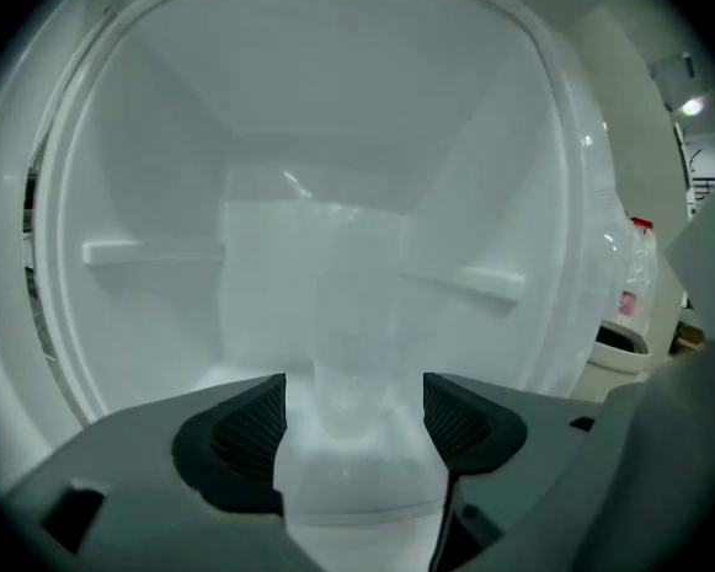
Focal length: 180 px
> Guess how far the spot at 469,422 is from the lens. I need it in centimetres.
4.6 cm.
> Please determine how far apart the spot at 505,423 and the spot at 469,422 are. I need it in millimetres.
14 mm.
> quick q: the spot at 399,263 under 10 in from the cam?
Yep.
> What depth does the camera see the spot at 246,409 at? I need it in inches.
2.2 in.
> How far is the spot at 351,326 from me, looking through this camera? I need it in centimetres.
21.2 cm.
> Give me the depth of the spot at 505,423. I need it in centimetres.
3.5 cm.
